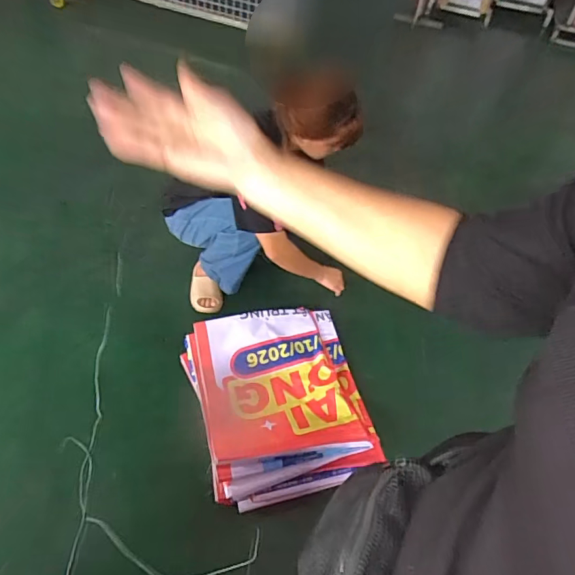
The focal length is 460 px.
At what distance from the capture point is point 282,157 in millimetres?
404

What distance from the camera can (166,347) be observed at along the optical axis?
1.430m

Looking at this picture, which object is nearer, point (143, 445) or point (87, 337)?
point (143, 445)

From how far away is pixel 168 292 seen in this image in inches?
60.87

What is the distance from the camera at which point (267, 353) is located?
136.6cm

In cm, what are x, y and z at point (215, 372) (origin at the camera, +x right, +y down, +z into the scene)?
(-20.6, 24.4, 131.6)

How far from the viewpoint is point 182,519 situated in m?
1.113

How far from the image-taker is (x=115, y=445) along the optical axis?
1221 mm

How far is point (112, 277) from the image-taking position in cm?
157.8

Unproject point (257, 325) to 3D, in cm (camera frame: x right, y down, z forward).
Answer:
(-9.0, 11.3, 139.0)

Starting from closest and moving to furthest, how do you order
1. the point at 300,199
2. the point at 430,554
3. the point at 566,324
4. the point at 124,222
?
the point at 566,324, the point at 430,554, the point at 300,199, the point at 124,222

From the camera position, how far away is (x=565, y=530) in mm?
190

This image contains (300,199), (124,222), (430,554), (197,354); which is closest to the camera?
(430,554)

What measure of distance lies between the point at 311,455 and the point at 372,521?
78.8 centimetres

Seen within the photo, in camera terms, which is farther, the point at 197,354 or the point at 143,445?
the point at 197,354

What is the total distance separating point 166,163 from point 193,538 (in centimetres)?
98.7

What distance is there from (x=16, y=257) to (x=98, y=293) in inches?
17.29

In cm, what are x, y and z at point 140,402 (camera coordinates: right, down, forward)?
(-41.9, 32.8, 131.6)

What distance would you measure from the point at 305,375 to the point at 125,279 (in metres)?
0.673

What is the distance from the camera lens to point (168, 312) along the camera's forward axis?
4.925ft

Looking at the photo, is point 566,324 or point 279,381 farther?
point 279,381

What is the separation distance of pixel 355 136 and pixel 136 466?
1042 mm

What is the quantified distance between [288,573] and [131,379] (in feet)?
2.184
